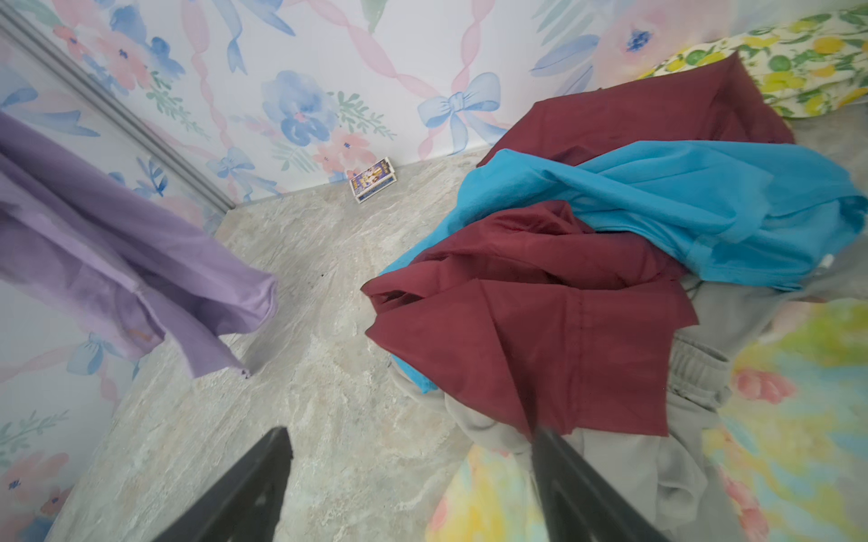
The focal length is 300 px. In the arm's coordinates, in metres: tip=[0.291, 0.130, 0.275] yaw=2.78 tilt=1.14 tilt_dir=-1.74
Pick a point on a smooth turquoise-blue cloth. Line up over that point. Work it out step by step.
Smooth turquoise-blue cloth: pixel (746, 209)
Spot straight below the gripper: (512, 487)
Error right in the image ~ 0.225 m
Error up in the image ~ 0.160 m
Image right, in the arm's axes = (cos(yaw), sin(yaw)) = (cos(2.78), sin(2.78)) = (-0.935, 0.354)
Image up, in the arm's axes = (-sin(yaw), cos(yaw)) = (-0.354, -0.935)
Move = error right * image right + error up * image up = 0.225 * (-0.935, 0.354) + 0.160 * (-0.354, -0.935) = (-0.267, -0.070) m
Goal = tip + move = (0.291, 0.130) + (-0.267, -0.070) = (0.024, 0.060) m
Length of the move = sqrt((-0.267)**2 + (-0.070)**2) = 0.276 m
Already lined up (within 0.02 m)? 0.276 >= 0.02, so no
